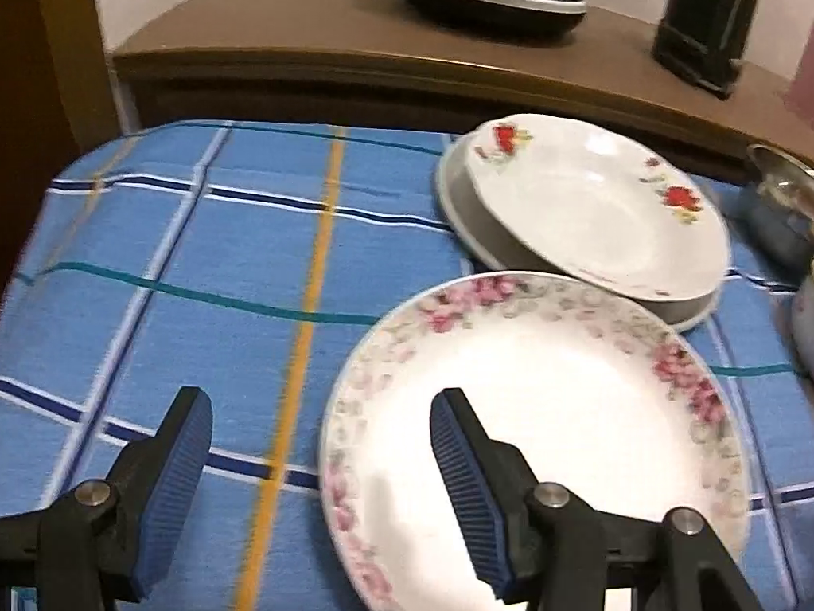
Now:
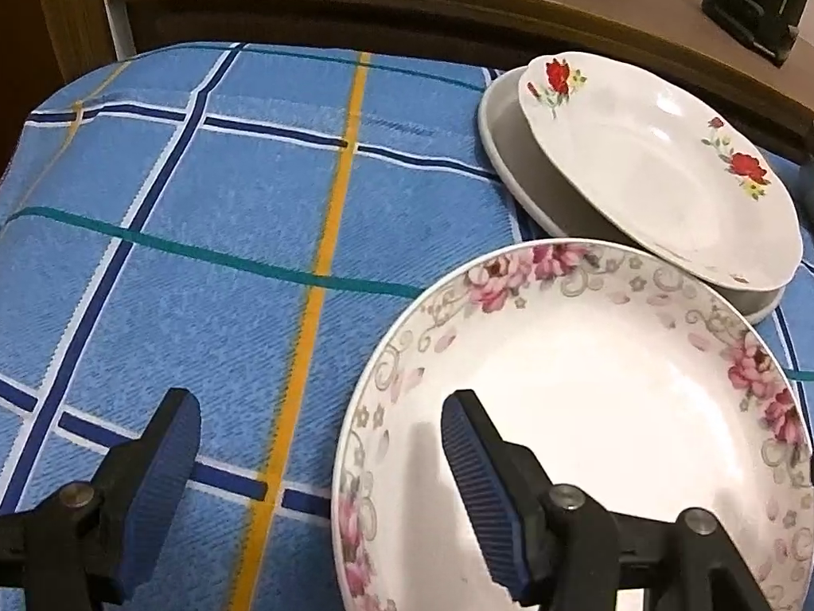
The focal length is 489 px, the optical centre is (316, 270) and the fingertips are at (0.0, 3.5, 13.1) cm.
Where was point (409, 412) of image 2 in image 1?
[381, 407]
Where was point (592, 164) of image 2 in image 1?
[535, 211]
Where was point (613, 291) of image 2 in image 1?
[545, 311]
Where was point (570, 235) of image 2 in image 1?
[506, 269]
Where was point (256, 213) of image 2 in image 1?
[254, 265]
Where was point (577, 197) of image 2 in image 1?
[514, 241]
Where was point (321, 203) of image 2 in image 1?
[307, 256]
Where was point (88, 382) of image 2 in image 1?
[125, 398]
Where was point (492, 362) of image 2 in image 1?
[446, 370]
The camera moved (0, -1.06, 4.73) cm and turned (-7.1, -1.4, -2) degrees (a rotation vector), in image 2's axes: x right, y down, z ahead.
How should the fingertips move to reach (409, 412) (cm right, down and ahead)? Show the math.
In image 1: (381, 407)
Lens distortion: small
Without the rotation = (381, 407) rotated by (7.1, 1.4, 2) degrees = (388, 346)
Disparity in y = 346 - 412 = -66 px
Pixels from centre = 346 - 270 = 76 px
Depth = (focal length * move down - pixels from centre * move ahead) / disparity = (489 * (-1.06) - 76 * 4.73) / (-66) = (-518.34 - 359.48) / (-66) = -877.82 / (-66) = 13.3 cm
Right of the camera ~ 2.6 cm
Down from the camera ~ 4.0 cm
From the fingertips = (right, down, depth) - fingertips = (2.6, 4.0, 13.3) - (0.0, 3.5, 13.1) = (2.6, 0.5, 0.2) cm
Would closing now pinch that exact spot? maybe
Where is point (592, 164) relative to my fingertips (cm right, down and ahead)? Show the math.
In image 1: (535, 211)
Lens distortion: too large to triangulate
Depth ~ 21.6 cm
Right of the camera ~ 14.0 cm
Down from the camera ~ -5.4 cm
From the fingertips = (right, down, depth) - fingertips = (14.0, -5.4, 21.6) - (0.0, 3.5, 13.1) = (14.0, -8.9, 8.5) cm
Would closing now pinch that exact spot? no
